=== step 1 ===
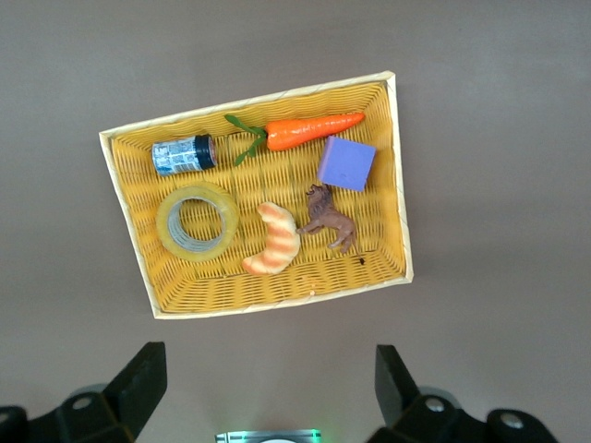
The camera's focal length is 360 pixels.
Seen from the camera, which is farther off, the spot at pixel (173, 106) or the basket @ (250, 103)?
spot at pixel (173, 106)

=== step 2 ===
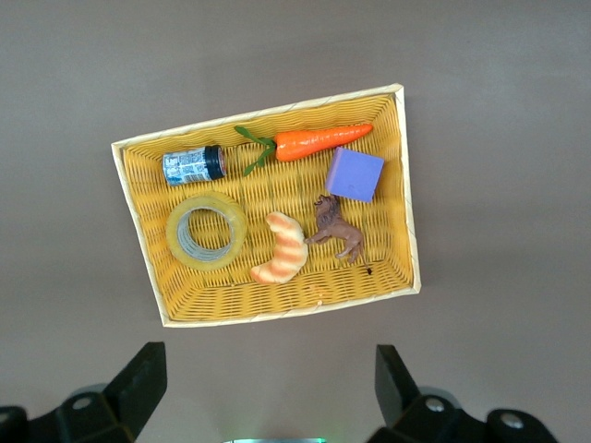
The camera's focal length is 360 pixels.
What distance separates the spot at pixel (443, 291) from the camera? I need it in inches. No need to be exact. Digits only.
22

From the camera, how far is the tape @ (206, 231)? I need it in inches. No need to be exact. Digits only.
22

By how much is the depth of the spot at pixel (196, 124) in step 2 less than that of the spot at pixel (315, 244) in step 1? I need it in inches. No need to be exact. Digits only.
4

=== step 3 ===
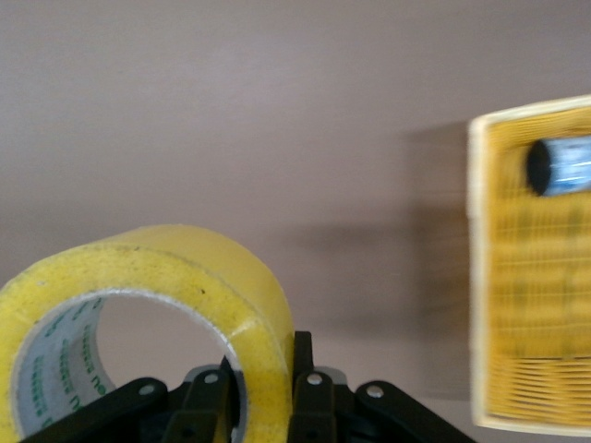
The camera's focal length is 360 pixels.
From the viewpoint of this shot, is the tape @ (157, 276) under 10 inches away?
yes

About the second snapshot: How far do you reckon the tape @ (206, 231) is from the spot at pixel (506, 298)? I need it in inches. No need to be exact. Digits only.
19

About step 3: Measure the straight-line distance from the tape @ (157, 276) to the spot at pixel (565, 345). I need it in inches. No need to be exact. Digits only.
15

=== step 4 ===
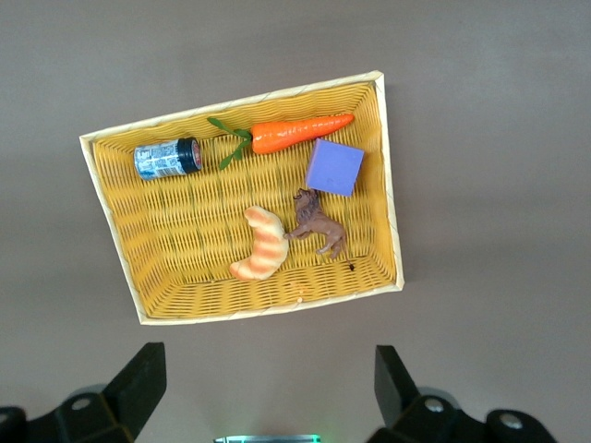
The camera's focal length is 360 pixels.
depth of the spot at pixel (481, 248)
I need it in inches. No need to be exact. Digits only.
20

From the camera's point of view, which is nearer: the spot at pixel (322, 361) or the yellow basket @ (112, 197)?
yellow basket @ (112, 197)

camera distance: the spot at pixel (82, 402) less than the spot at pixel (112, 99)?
yes

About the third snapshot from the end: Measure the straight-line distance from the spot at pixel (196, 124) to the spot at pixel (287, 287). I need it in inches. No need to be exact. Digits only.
10

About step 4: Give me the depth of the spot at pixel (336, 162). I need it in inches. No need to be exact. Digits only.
17

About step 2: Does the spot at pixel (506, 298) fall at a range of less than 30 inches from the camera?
yes

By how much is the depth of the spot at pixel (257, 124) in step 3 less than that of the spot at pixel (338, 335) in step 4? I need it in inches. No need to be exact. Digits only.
8

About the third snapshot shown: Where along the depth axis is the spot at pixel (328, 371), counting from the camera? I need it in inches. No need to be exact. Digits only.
5

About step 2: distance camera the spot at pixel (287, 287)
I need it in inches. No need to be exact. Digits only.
21

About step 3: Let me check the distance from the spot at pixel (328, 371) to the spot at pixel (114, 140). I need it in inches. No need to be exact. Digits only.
14

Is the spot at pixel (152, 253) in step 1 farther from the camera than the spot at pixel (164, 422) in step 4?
no

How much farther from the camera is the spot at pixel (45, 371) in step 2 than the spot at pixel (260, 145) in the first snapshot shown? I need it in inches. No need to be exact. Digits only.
4

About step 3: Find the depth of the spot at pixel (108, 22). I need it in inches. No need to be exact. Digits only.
14

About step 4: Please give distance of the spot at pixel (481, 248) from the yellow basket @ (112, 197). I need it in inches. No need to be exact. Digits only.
20

